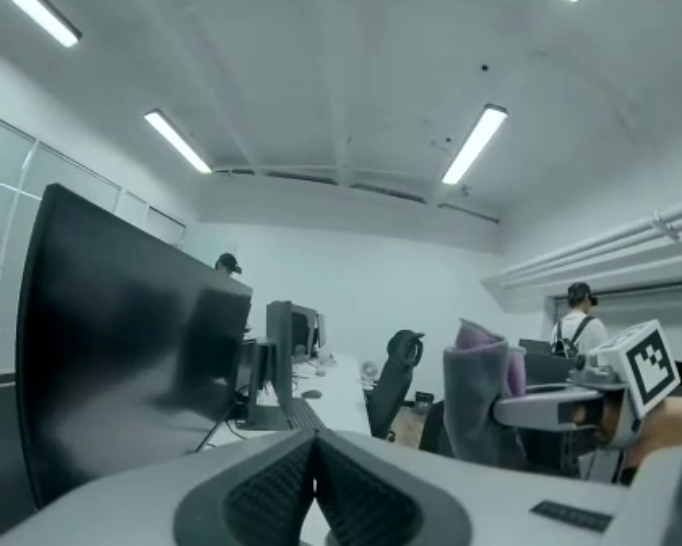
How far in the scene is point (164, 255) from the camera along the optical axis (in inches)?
8.63

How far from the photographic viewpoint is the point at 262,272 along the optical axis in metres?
3.583

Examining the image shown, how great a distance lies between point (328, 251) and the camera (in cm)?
371.1

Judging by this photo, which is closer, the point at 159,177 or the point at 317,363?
the point at 317,363

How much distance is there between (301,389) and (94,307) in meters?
1.231

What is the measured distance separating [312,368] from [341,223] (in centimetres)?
261.5

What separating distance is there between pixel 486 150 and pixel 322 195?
246.0cm

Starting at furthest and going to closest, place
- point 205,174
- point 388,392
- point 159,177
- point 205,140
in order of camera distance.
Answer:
point 205,174, point 205,140, point 159,177, point 388,392

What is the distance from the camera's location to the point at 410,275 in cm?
368.0

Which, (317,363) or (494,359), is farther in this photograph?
(317,363)

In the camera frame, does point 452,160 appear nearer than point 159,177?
Yes

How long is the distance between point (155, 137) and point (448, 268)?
4.698 meters

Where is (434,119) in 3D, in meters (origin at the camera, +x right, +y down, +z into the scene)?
(1.083, -1.769, 2.605)

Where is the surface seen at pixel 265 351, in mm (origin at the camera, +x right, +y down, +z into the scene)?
(-256, 267, 777)

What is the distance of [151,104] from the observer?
2382 millimetres

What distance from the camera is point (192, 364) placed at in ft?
1.051

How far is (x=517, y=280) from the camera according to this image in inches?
122.75

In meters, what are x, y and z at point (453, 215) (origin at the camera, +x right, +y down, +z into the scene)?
(1.914, -1.005, 4.074)

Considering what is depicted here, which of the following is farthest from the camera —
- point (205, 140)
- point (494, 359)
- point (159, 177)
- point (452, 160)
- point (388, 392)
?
point (205, 140)

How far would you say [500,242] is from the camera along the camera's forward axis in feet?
13.050

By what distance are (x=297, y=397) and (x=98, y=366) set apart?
108.1 cm

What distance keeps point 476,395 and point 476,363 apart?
0.031m

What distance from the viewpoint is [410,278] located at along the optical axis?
12.026 feet
